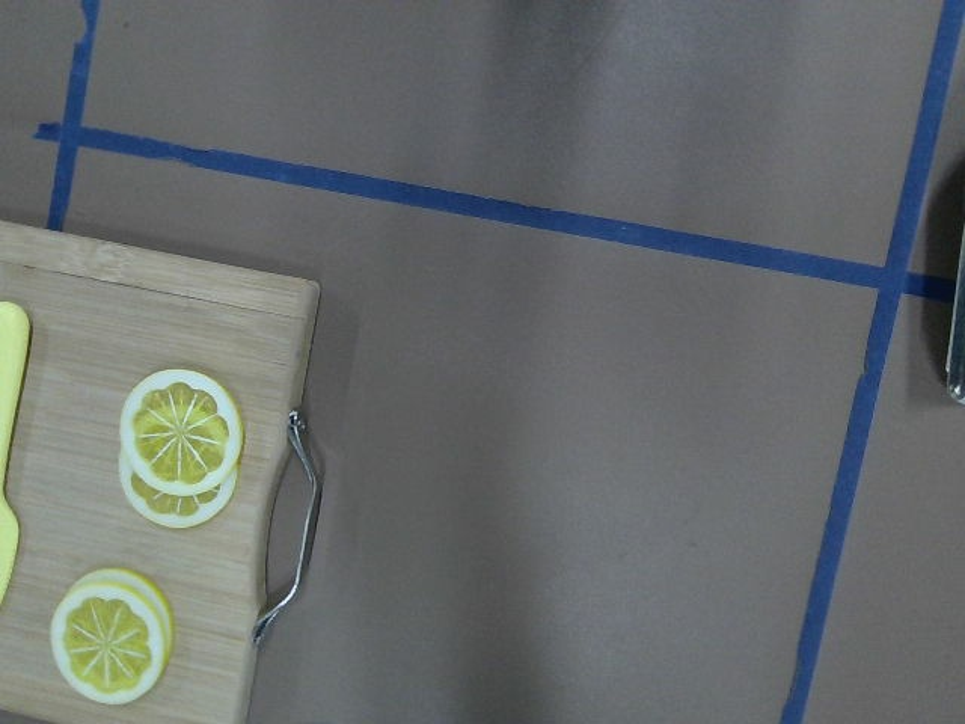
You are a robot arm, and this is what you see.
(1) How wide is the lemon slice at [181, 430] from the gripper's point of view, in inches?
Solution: 2.3
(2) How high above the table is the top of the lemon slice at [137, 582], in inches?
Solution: 0.8
